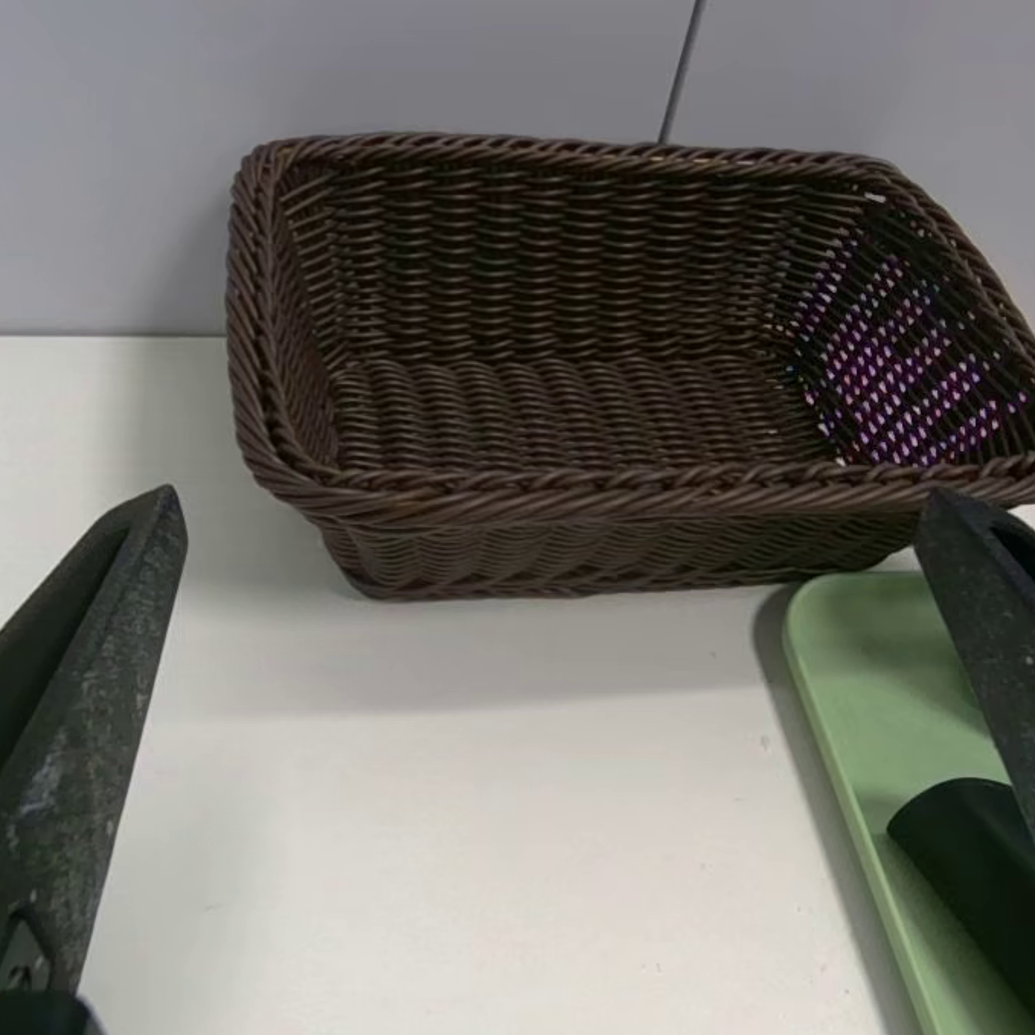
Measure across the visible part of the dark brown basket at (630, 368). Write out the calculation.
Real span ≈ 18.9 cm
Edges: (657, 147), (657, 587)
Span in the image = 587 - 147 = 440 px
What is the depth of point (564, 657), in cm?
37.7
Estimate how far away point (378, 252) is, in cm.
42.8
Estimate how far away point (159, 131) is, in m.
0.395
